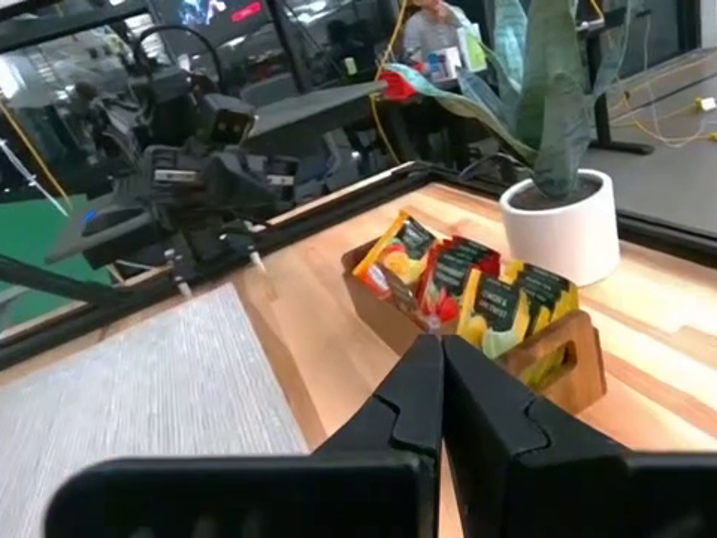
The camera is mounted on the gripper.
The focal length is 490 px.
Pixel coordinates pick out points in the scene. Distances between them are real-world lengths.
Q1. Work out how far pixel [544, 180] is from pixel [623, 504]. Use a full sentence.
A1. Pixel [544, 180] and pixel [623, 504] sit about 0.389 m from each other.

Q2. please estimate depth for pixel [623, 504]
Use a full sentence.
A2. The camera is separated from pixel [623, 504] by 0.034 m.

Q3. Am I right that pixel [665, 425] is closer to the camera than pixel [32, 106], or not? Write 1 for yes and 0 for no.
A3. 1

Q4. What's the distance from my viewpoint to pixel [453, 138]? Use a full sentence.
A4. Seen from the camera, pixel [453, 138] lies at a depth of 3.055 m.

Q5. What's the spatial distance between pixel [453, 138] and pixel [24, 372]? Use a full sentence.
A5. A string stretched from pixel [453, 138] to pixel [24, 372] would measure 2.814 m.

